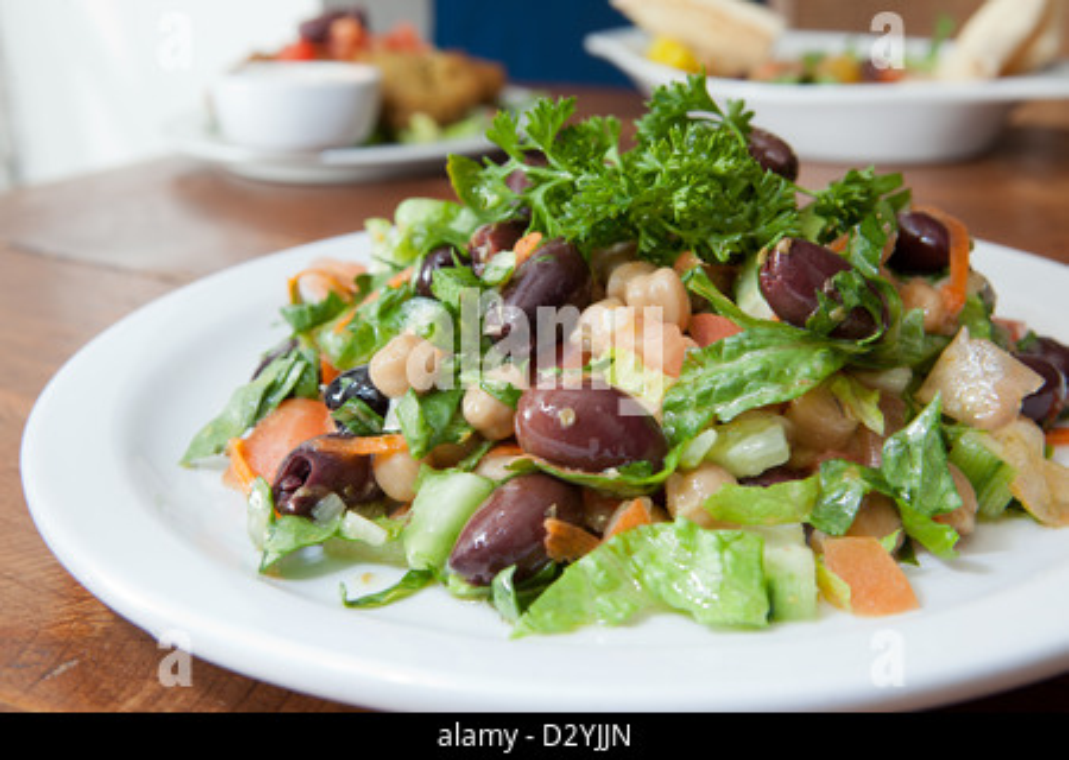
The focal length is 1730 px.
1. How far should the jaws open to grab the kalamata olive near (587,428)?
about 1.4 centimetres
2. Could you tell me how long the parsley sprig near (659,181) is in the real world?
about 8.5 centimetres
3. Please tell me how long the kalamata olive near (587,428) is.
about 2.6 centimetres
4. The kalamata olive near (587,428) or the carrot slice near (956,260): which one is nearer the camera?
the kalamata olive
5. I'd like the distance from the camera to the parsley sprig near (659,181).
about 31.6 centimetres
